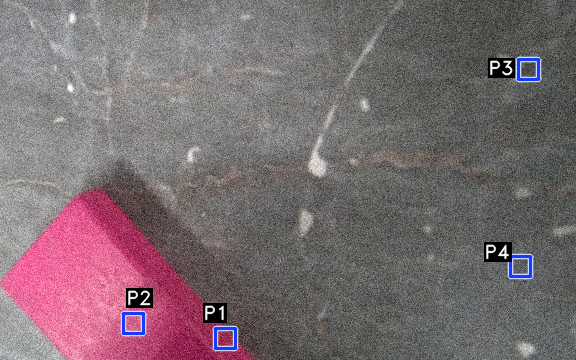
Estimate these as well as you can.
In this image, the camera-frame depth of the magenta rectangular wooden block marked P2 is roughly 72 mm.
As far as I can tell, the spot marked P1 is 84 mm from the camera.
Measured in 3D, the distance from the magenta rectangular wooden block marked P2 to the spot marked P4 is 85 mm.
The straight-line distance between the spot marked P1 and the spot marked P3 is 82 mm.
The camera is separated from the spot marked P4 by 96 mm.
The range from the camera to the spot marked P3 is 92 mm.
